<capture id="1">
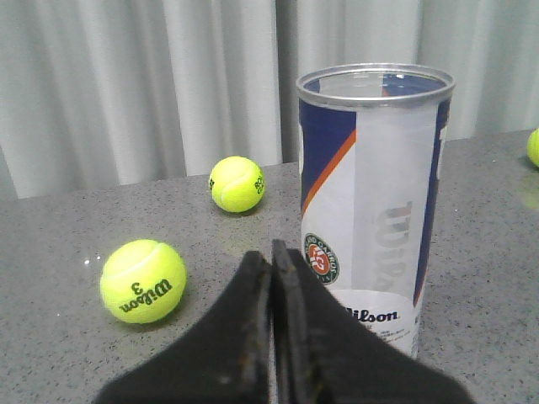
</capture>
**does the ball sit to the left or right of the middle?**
left

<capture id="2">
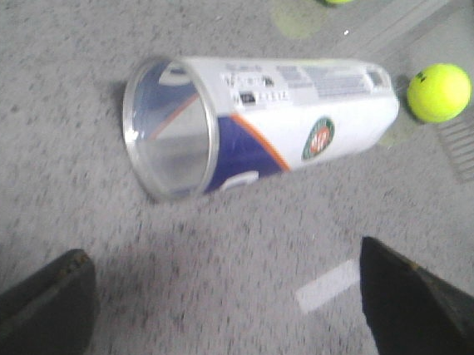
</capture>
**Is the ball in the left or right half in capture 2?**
right

